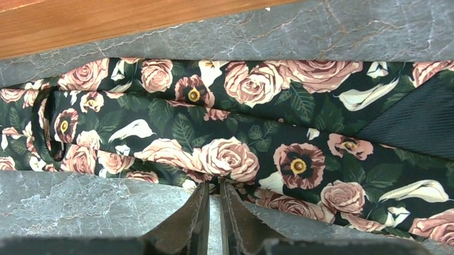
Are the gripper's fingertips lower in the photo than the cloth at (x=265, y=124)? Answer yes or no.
yes
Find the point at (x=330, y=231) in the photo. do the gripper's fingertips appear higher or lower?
higher
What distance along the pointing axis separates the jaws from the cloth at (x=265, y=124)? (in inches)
0.6
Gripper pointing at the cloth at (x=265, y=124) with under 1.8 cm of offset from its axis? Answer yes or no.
no
